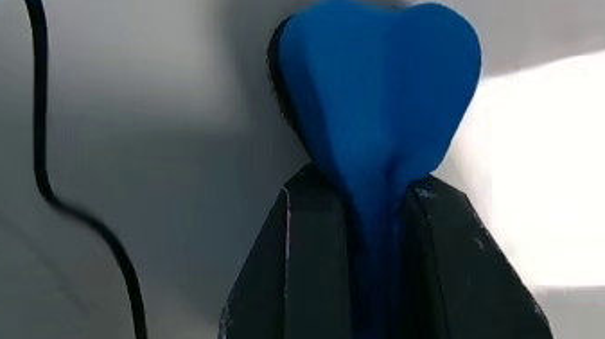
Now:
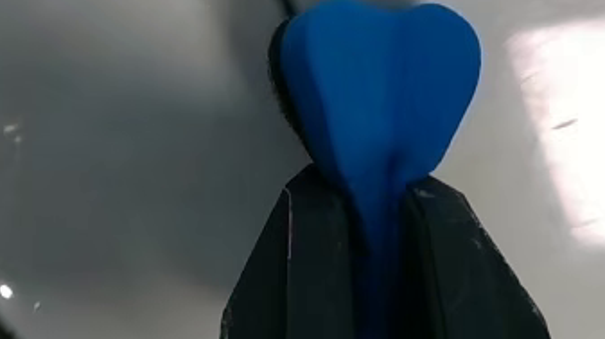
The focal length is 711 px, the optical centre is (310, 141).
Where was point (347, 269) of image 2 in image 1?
on the gripper
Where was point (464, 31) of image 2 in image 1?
on the gripper
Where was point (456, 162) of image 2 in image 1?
out of view
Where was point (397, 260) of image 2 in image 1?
on the gripper
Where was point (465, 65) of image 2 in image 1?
on the gripper
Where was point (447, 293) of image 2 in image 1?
on the gripper
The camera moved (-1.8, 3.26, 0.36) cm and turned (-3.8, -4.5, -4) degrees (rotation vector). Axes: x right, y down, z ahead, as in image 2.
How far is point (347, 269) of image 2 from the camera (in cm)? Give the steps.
Same point in image 1: it moves with the camera, so can't triangulate
Estimated depth ≈ 9.0 cm
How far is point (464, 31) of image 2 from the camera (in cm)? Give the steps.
Same point in image 1: it moves with the camera, so can't triangulate
Estimated depth ≈ 11.4 cm
